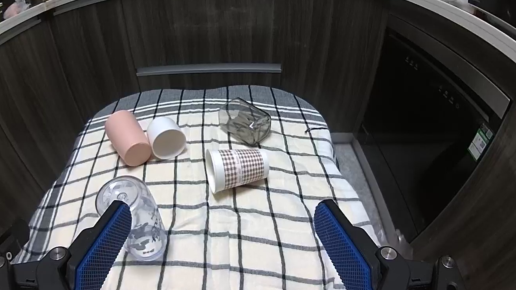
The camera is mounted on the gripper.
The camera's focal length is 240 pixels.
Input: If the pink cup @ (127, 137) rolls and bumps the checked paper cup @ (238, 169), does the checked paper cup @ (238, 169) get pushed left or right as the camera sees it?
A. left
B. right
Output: B
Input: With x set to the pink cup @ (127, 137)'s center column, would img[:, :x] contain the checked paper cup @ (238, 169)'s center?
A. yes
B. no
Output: B
